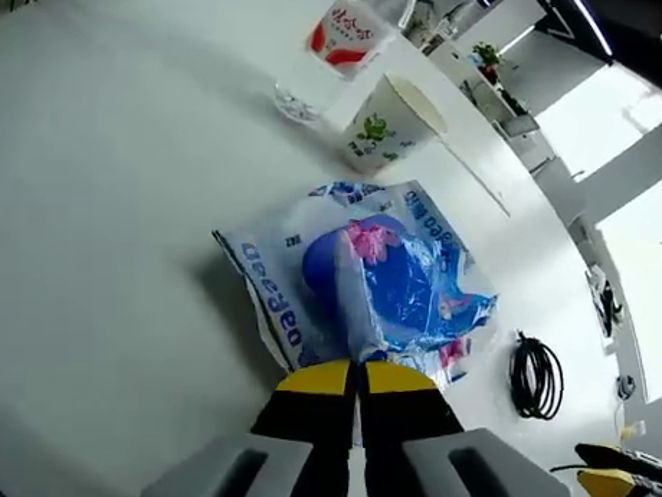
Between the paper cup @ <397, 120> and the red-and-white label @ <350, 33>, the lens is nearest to the red-and-white label.
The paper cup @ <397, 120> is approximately 5.9 cm in width.
